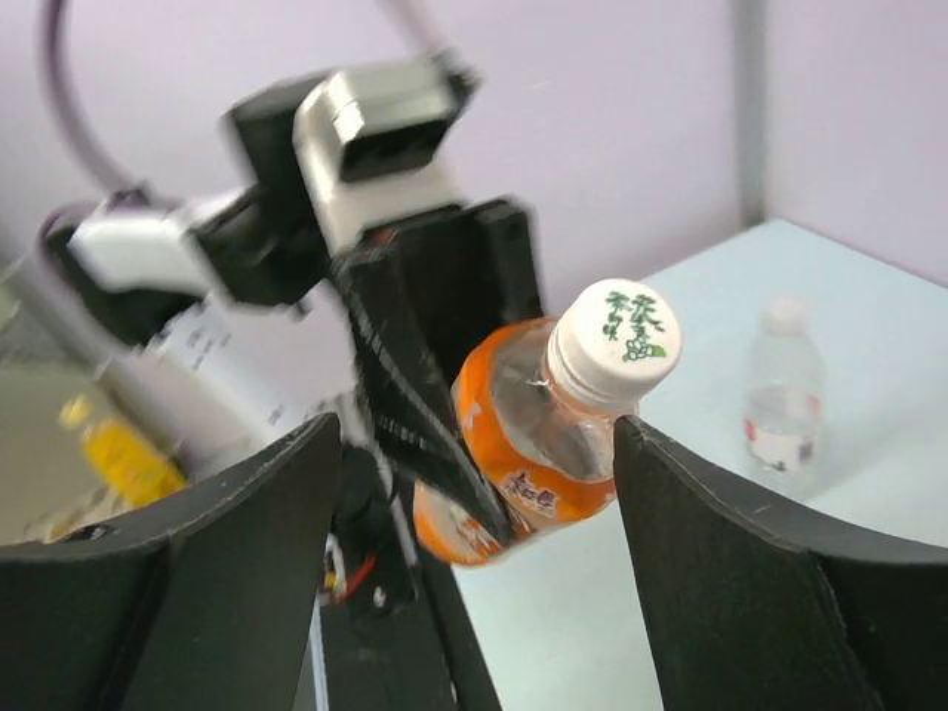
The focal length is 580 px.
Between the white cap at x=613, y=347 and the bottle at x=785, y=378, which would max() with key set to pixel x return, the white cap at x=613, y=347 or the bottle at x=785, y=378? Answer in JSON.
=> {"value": "the bottle"}
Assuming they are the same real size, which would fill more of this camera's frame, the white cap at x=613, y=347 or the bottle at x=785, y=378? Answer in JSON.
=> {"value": "the white cap"}
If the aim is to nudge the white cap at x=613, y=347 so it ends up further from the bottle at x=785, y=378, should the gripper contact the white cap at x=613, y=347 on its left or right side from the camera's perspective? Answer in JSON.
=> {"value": "right"}
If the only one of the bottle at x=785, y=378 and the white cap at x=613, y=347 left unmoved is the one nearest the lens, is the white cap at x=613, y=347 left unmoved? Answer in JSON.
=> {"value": "yes"}
